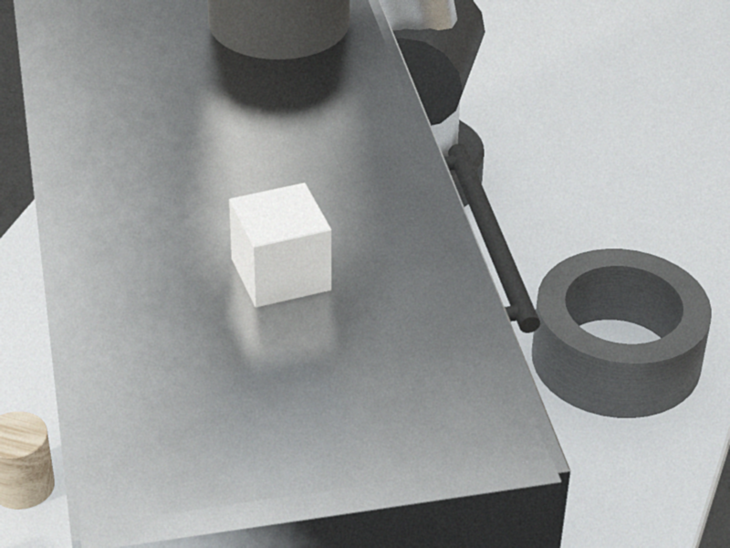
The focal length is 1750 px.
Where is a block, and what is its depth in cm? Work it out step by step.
Pixel: (280, 245)
Endpoints: (270, 190), (293, 298)
Span in the image = sqrt((293 - 270)^2 + (298 - 190)^2) = 110 px
Physical span: about 4.8 cm
Depth = focal length * physical span / span in the image = 1750 * 4.8 / 110 = 76.4 cm
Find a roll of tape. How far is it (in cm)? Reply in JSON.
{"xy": [618, 366], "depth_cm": 108.4}
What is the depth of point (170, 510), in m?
0.672
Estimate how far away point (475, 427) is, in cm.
70.9
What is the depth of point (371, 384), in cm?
72.7
